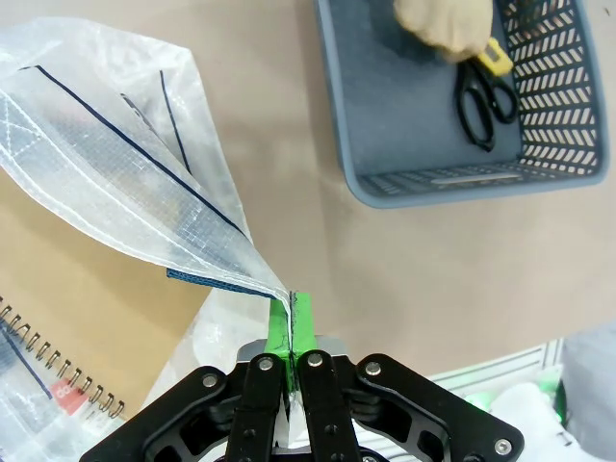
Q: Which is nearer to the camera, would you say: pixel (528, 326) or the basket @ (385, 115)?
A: The basket @ (385, 115).
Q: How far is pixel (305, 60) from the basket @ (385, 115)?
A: 9.6 centimetres.
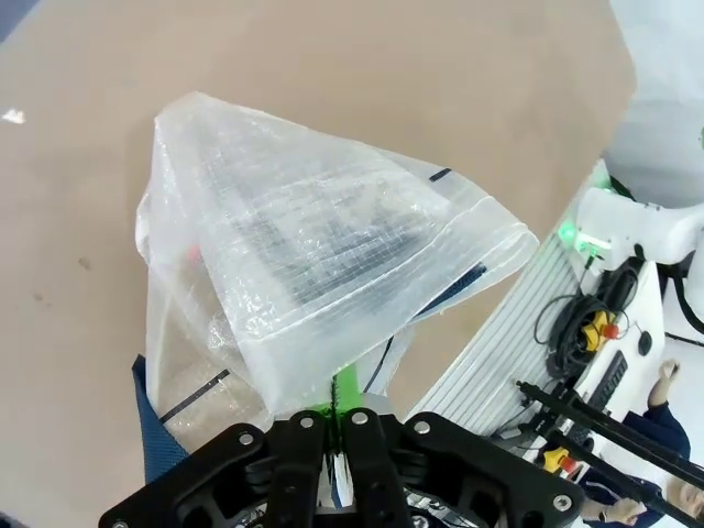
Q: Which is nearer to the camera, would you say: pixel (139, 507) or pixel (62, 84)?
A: Pixel (139, 507).
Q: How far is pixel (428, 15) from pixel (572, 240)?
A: 58.1 centimetres.
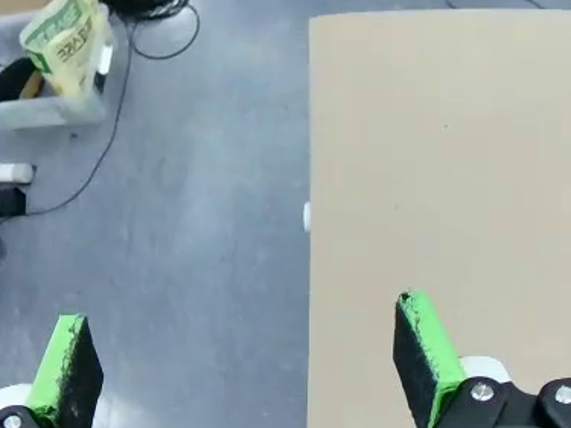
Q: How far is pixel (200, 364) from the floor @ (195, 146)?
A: 61.8 centimetres.
